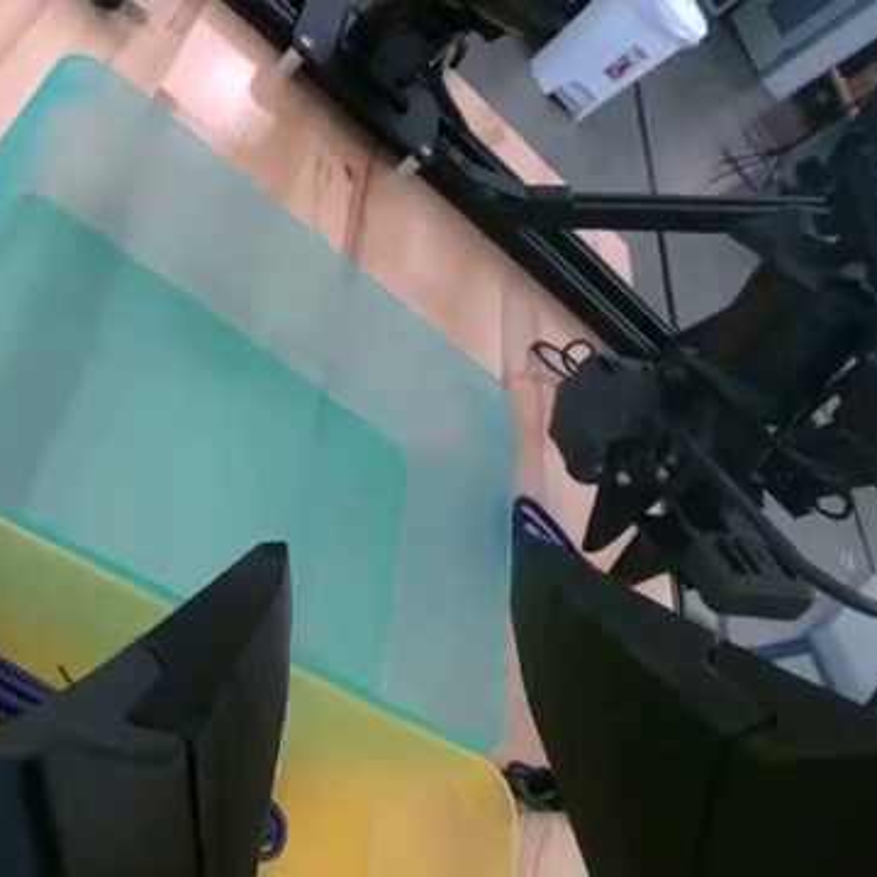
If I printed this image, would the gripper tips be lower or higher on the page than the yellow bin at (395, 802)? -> higher
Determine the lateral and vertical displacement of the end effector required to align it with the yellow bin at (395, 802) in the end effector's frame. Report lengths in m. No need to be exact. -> right by 0.01, then down by 0.19
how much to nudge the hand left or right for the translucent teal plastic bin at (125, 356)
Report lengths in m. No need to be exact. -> left by 0.10
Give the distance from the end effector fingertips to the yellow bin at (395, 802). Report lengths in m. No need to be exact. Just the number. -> 0.24
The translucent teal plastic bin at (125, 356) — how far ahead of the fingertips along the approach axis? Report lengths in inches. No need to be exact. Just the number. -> 9
